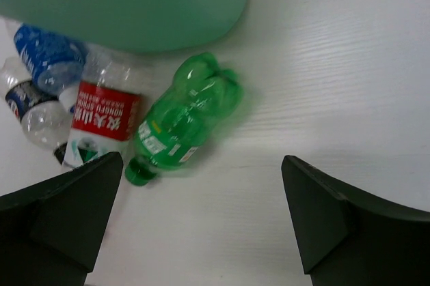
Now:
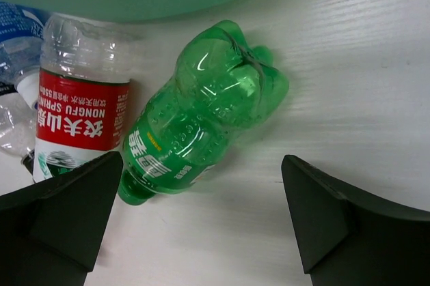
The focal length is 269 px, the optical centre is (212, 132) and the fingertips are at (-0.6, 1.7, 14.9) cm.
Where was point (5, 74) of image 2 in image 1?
[50, 87]
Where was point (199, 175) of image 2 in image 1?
[186, 155]
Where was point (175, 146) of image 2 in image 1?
[170, 129]
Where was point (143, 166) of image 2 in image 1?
[147, 145]
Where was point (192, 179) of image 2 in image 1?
[181, 157]
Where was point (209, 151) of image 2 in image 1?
[193, 134]
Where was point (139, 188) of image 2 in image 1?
[143, 169]
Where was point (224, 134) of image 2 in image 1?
[203, 121]
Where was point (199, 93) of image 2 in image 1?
[187, 93]
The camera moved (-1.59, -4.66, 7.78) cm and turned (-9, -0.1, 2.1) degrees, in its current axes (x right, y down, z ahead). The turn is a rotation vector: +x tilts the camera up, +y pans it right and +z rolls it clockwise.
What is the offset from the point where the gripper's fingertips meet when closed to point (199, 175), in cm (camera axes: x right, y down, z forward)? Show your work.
Match in image 1: (186, 155)
Lens distortion: small
With the camera's turn undone = (186, 155) rotated by (9, 0.1, -2.1) degrees = (187, 114)
Shift in y = 114 - 175 = -61 px
Pixels from centre = 114 - 132 = -18 px
Depth = (focal length × move down - pixels from centre × move ahead) / shift = (269 × (-4.66) - (-18) × 7.78) / (-61) = (-1253.54 - (-140.04)) / (-61) = -1113.5 / (-61) = 18.3 cm
Right of the camera = (x - centre x) × depth / focal length = (199 - 212) × 18.3 / 269 = -0.9 cm
Down from the camera = (y - centre y) × depth / focal length = (175 - 132) × 18.3 / 269 = 2.9 cm
From the fingertips = (right, down, depth) - fingertips = (-0.9, 2.9, 18.3) - (-0.6, 1.7, 14.9) = (-0.3, 1.2, 3.4) cm
Would closing now pinch that exact spot? no
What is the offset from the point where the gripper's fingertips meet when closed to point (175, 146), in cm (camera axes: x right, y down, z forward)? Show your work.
Match in image 1: (170, 129)
Lens distortion: small
With the camera's turn undone = (170, 129) rotated by (9, 0.1, -2.1) degrees = (169, 88)
Shift in y = 88 - 146 = -58 px
Pixels from centre = 88 - 132 = -44 px
Depth = (focal length × move down - pixels from centre × move ahead) / shift = (269 × (-4.66) - (-44) × 7.78) / (-58) = (-1253.54 - (-342.32)) / (-58) = -911.22 / (-58) = 15.7 cm
Right of the camera = (x - centre x) × depth / focal length = (175 - 212) × 15.7 / 269 = -2.2 cm
Down from the camera = (y - centre y) × depth / focal length = (146 - 132) × 15.7 / 269 = 0.8 cm
From the fingertips = (right, down, depth) - fingertips = (-2.2, 0.8, 15.7) - (-0.6, 1.7, 14.9) = (-1.6, -0.9, 0.8) cm
Would closing now pinch that exact spot? maybe
